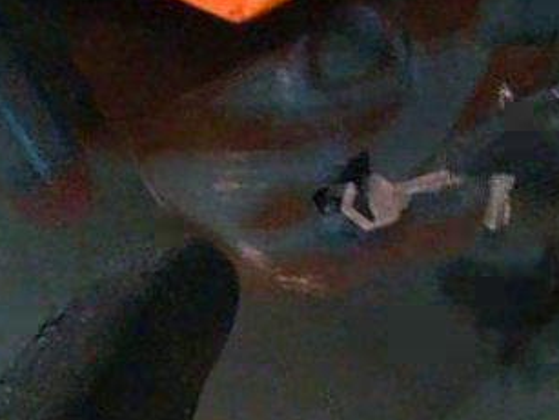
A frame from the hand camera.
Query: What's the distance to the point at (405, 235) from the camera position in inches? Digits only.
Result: 9.0
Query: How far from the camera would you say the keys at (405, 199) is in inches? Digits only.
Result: 9.3
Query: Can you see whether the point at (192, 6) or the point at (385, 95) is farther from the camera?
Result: point at (192, 6)
